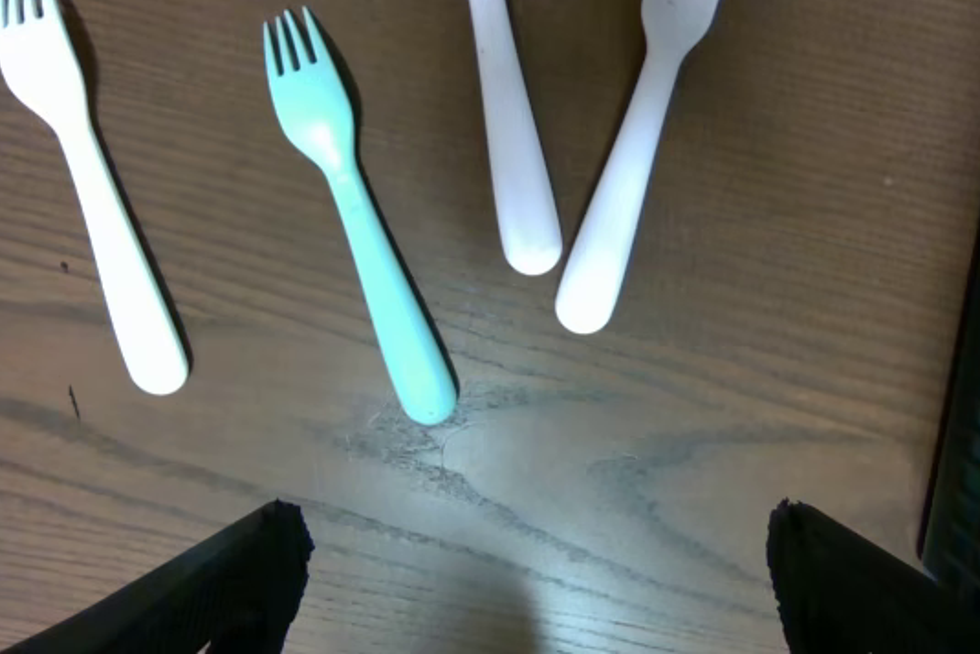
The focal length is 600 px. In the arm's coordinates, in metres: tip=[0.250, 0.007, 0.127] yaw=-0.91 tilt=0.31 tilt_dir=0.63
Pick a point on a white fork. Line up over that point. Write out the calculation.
White fork: at (87, 206)
Spot straight below the gripper: (525, 360)
Offset right in the image ≈ -0.164 m
Offset up in the image ≈ 0.058 m
Image right, in the arm's axes = (cos(yaw), sin(yaw)) = (cos(-0.91), sin(-0.91)) = (0.614, -0.790)
Image up, in the arm's axes = (-sin(yaw), cos(yaw)) = (0.790, 0.614)
Move = offset right * image right + offset up * image up = -0.164 * (0.614, -0.790) + 0.058 * (0.790, 0.614) = (-0.055, 0.165) m
New position = tip + move = (0.250, 0.007) + (-0.055, 0.165) = (0.195, 0.172) m
Distance to move = sqrt((-0.055)^2 + 0.165^2) = 0.174 m
Lined up to begin with (within 0.02 m)? 0.174 >= 0.02, so no
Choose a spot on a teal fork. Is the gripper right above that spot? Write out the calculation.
Teal fork: at (359, 242)
Spot straight below the gripper: (525, 360)
Offset right in the image ≈ -0.063 m
Offset up in the image ≈ 0.045 m
Image right, in the arm's axes = (cos(yaw), sin(yaw)) = (cos(-0.91), sin(-0.91)) = (0.614, -0.790)
Image up, in the arm's axes = (-sin(yaw), cos(yaw)) = (0.790, 0.614)
Move = offset right * image right + offset up * image up = -0.063 * (0.614, -0.790) + 0.045 * (0.790, 0.614) = (-0.003, 0.077) m
New position = tip + move = (0.250, 0.007) + (-0.003, 0.077) = (0.247, 0.084) m
Distance to move = sqrt((-0.003)^2 + 0.077^2) = 0.077 m
Lined up (within 0.02 m)? 0.077 >= 0.02, so no
